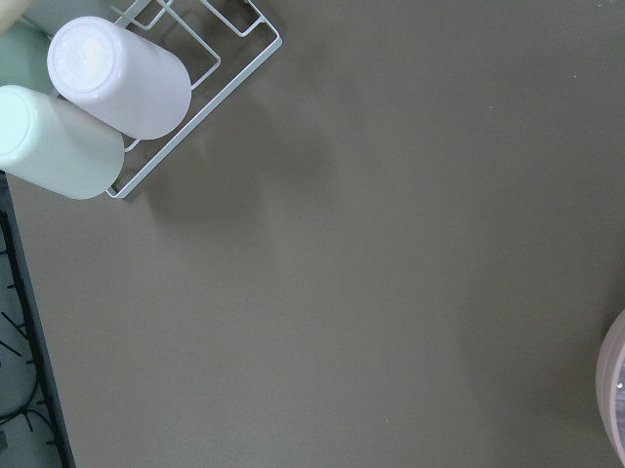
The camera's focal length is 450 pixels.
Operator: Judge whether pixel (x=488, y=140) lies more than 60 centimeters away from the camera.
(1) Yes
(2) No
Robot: (2)
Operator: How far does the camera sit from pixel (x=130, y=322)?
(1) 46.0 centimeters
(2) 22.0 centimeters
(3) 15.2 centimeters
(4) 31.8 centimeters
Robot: (1)
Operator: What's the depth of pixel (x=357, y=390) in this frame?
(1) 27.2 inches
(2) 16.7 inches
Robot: (2)
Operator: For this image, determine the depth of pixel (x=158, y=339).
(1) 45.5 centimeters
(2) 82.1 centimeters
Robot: (1)
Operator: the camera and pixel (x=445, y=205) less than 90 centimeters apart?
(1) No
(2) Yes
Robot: (2)
